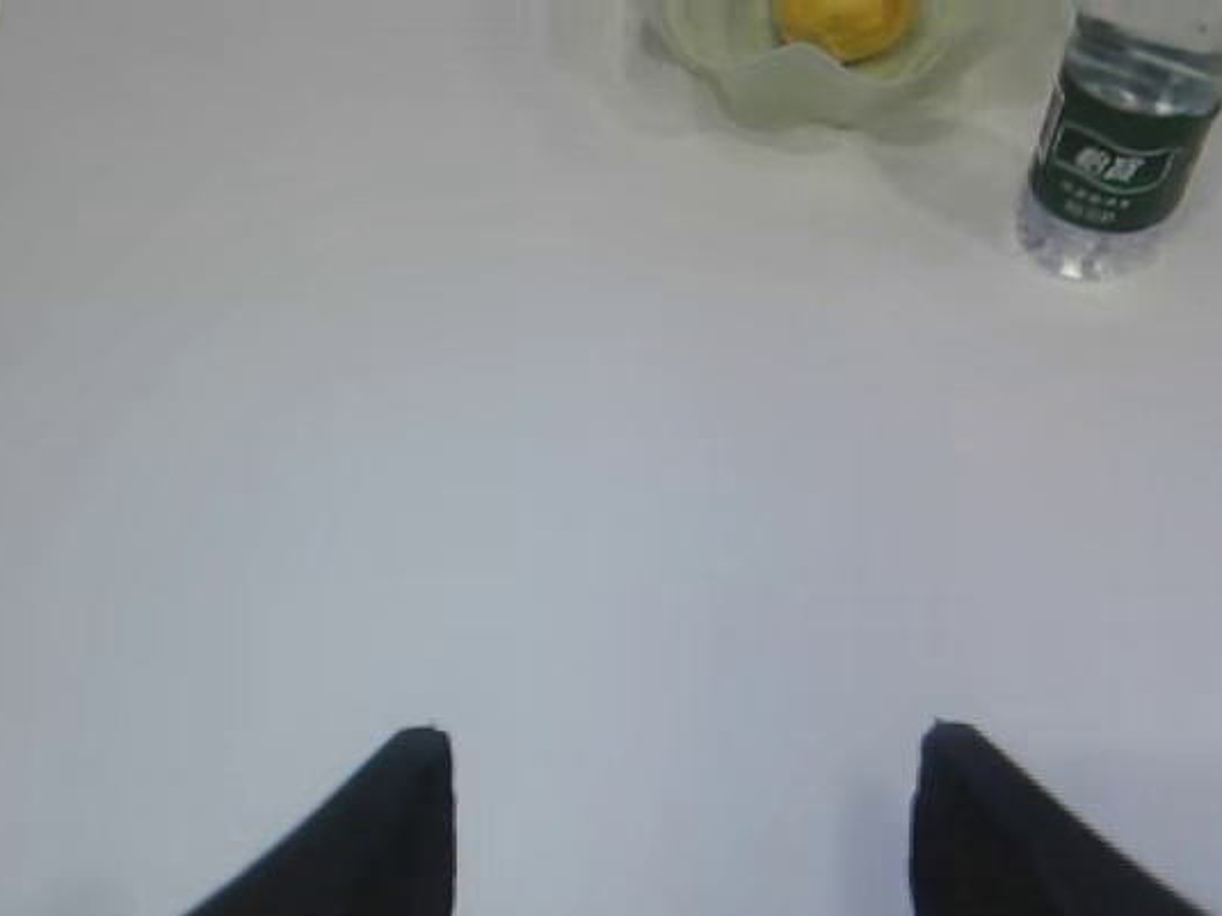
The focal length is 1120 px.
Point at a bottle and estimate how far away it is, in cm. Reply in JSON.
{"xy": [1147, 74], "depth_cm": 39.1}
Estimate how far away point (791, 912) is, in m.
0.322
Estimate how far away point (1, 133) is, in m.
0.520
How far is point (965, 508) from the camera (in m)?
0.400
